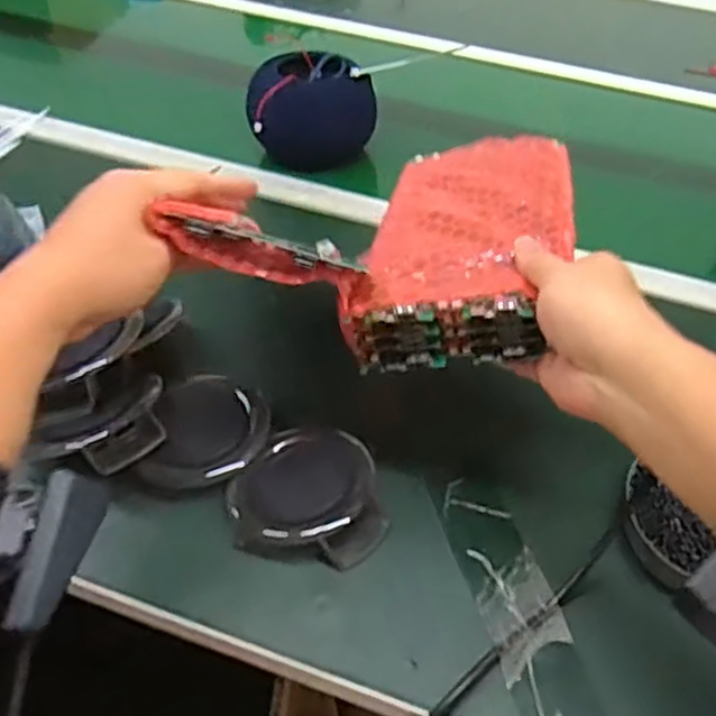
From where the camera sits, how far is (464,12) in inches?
52.81

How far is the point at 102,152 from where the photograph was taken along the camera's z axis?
32.50 inches

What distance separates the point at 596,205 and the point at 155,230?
640 millimetres

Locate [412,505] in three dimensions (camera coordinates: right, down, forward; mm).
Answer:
(38, 94, 493)

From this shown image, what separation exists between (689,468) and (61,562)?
0.286 meters

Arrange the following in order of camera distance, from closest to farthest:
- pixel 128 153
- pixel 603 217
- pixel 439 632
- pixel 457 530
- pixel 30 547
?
pixel 30 547
pixel 439 632
pixel 457 530
pixel 128 153
pixel 603 217

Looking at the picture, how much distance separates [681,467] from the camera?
325 millimetres

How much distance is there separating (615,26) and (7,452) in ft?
4.297

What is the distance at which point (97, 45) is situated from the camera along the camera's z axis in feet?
4.377

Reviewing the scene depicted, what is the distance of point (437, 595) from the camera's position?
45.6 cm

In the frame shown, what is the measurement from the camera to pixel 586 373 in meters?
0.364

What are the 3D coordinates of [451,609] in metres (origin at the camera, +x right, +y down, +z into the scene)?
(0.058, 0.145, 0.448)

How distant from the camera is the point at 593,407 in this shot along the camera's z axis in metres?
0.367

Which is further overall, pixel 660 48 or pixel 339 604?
pixel 660 48

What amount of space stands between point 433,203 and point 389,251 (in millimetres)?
62

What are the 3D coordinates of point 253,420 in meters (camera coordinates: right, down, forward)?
(-0.068, 0.041, 0.542)

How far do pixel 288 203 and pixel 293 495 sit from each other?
0.349m

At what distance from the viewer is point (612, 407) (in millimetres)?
353

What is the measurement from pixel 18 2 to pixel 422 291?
1.288 m

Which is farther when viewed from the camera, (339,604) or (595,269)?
(339,604)

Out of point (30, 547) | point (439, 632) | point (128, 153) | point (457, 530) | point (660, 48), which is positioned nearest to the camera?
point (30, 547)

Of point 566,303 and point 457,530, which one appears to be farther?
point 457,530

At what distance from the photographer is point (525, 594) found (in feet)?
1.463
